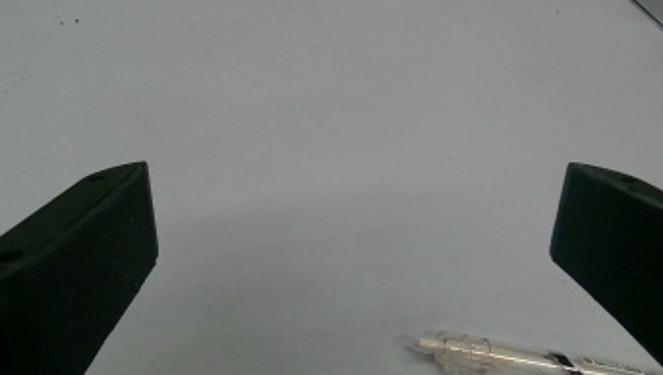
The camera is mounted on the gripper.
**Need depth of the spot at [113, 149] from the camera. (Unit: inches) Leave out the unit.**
7.7

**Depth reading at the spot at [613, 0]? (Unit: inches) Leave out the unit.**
14.3

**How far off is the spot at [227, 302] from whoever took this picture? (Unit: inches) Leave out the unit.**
6.5

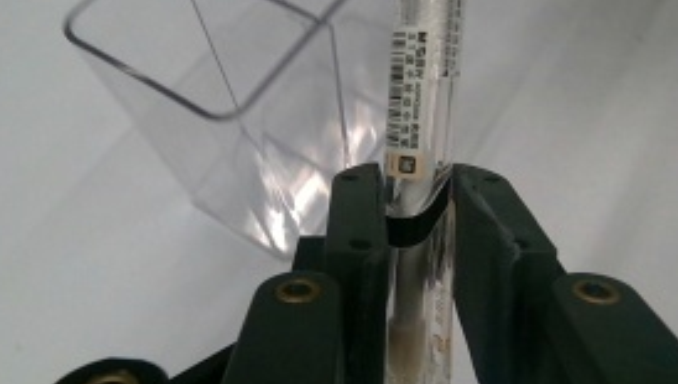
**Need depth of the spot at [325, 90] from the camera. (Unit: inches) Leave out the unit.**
7.1

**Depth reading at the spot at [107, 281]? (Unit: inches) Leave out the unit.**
9.0

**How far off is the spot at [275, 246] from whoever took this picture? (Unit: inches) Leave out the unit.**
8.8

